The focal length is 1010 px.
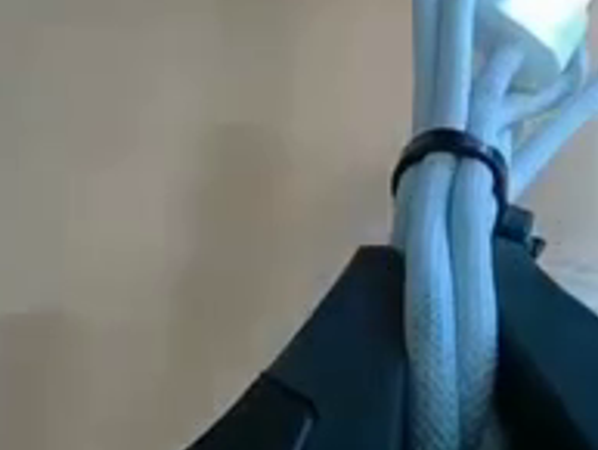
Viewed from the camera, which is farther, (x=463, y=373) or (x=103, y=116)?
(x=103, y=116)

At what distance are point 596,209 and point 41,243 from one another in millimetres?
187

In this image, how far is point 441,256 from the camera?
95 mm

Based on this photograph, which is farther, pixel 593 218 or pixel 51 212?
pixel 593 218

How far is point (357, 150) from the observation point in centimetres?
31.7

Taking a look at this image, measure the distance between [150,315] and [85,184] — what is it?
0.131 feet

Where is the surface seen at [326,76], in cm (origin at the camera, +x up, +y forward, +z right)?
(4.7, 31.6, 0.9)

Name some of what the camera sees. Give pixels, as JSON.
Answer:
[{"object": "bundled white USB cable", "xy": [478, 175]}]

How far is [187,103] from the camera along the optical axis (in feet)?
0.976

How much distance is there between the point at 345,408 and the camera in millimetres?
72

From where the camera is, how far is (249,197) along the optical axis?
0.300 metres

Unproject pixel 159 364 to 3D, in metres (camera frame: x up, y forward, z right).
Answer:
(-0.037, 0.282, -0.037)

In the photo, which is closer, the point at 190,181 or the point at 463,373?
the point at 463,373

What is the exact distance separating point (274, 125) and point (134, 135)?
43 millimetres

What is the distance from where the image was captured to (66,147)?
0.925 ft

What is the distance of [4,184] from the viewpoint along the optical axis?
27.4 cm

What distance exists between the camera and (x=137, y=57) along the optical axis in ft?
0.963

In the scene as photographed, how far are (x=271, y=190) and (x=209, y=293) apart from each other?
36mm
